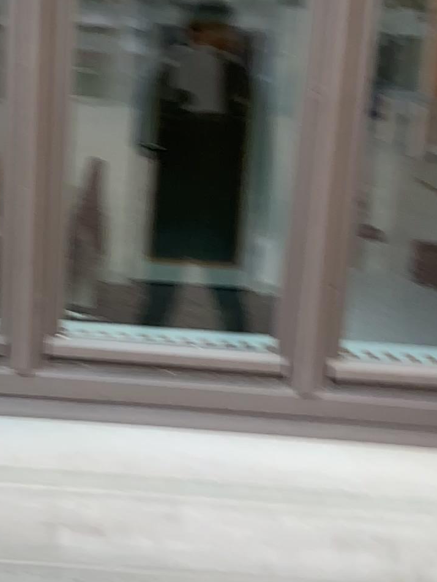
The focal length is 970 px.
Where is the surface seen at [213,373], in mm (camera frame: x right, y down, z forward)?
(-11, 166, 1962)

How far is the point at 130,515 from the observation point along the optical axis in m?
1.74

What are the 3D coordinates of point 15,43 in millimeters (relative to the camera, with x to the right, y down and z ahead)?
(-385, -470, 1812)

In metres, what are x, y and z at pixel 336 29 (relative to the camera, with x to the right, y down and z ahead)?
(0.22, -0.49, 1.80)

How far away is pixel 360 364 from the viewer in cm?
198

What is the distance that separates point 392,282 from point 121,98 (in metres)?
2.38

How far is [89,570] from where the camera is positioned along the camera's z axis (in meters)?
1.69

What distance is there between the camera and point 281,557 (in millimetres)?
1712

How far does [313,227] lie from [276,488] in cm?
50

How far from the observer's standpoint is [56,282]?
75.9 inches

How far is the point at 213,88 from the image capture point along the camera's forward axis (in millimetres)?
1867

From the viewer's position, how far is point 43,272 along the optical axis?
1.90 metres

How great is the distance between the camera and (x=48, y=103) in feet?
6.02

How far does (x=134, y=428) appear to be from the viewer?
1.87 metres
